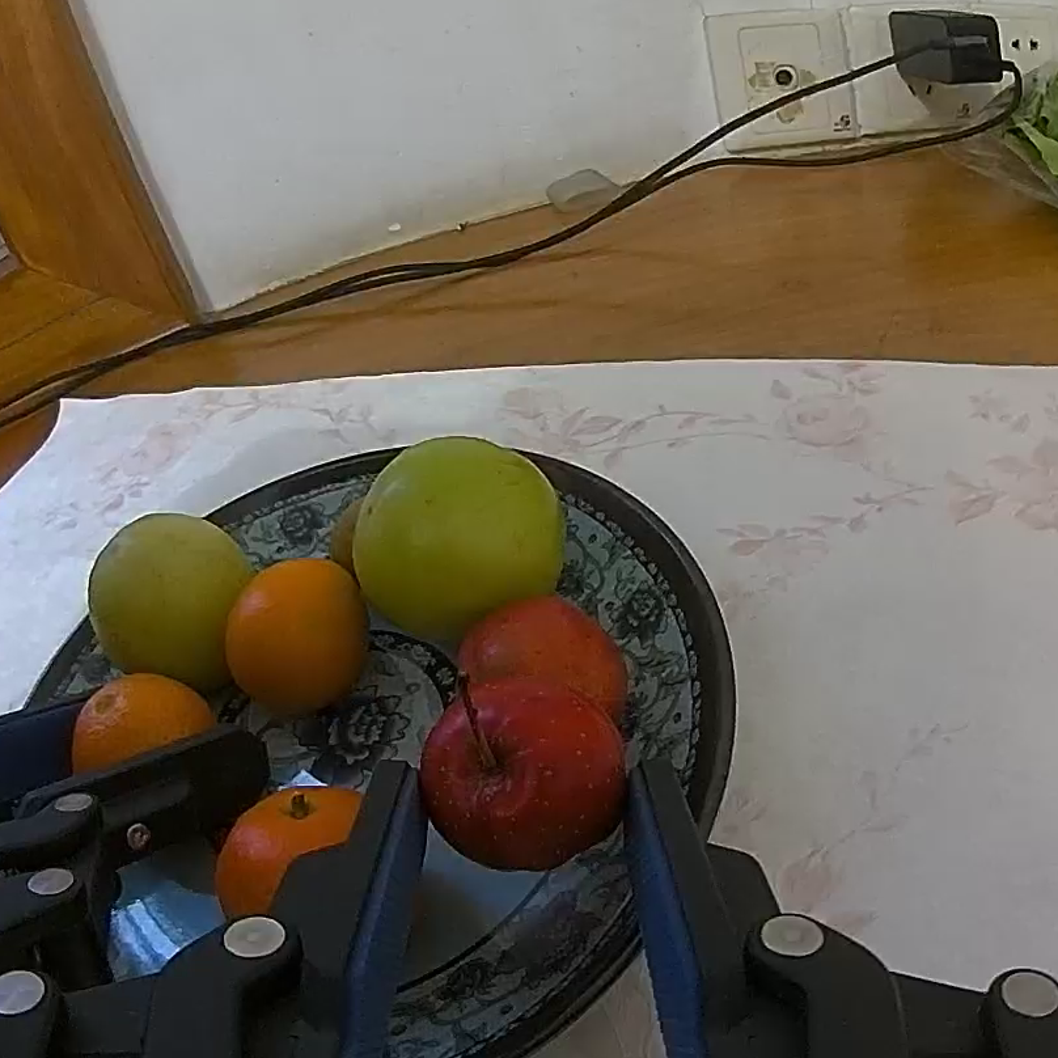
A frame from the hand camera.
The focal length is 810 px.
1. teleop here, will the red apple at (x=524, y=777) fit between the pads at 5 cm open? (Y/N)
Y
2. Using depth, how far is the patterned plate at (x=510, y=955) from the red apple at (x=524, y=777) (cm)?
Around 4.0 cm.
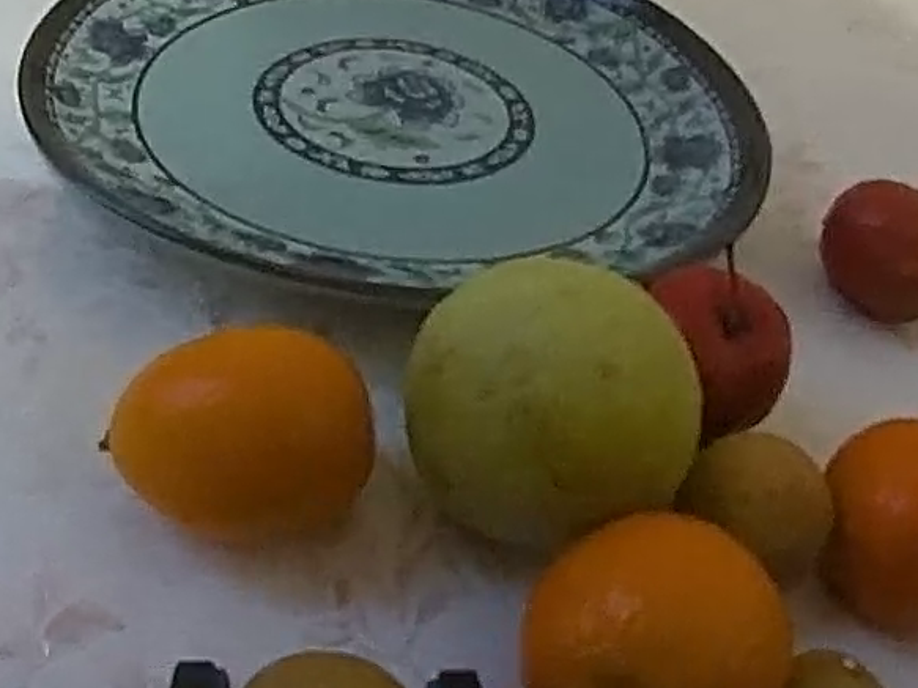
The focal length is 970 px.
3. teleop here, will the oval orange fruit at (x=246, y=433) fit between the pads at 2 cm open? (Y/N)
N
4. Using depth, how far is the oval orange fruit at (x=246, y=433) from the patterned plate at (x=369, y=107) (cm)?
Around 12.1 cm.
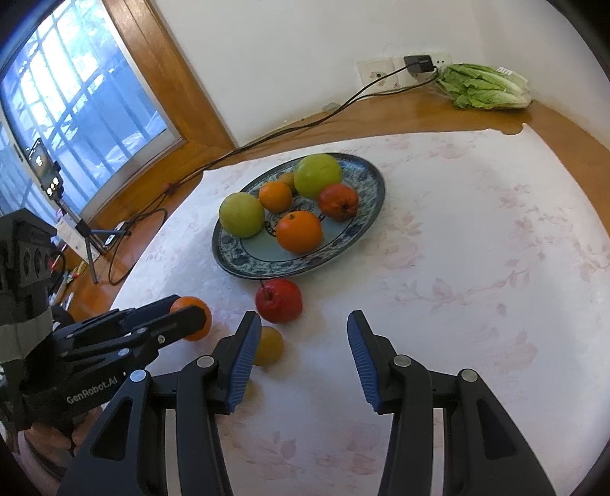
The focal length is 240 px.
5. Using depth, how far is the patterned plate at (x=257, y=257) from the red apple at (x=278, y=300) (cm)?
Around 7.2 cm.
